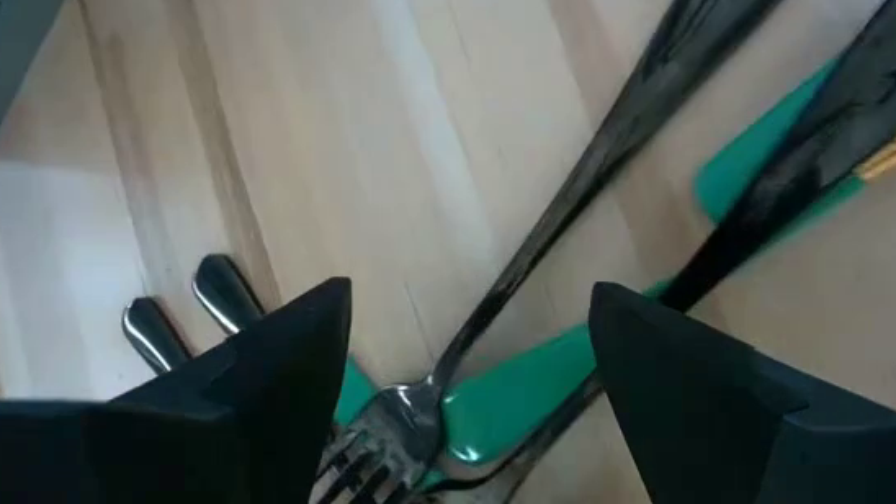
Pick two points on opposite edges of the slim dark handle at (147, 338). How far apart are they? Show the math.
Real span ≈ 1.5 cm
Edge pixels: (135, 347), (170, 324)
Apparent span = √((170 - 135)² + (347 - 324)²) = 42 px
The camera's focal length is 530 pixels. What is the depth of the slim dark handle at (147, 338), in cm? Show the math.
Depth = focal length × real span / apparent span = 530 × 1.5 / 42 = 18.9 cm
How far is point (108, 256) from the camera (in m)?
0.203
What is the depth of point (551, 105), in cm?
13.1
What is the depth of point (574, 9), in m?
0.128
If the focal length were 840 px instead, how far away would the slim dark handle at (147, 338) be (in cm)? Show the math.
Depth = focal length × real span / apparent span = 840 × 1.5 / 42 = 30.0 cm
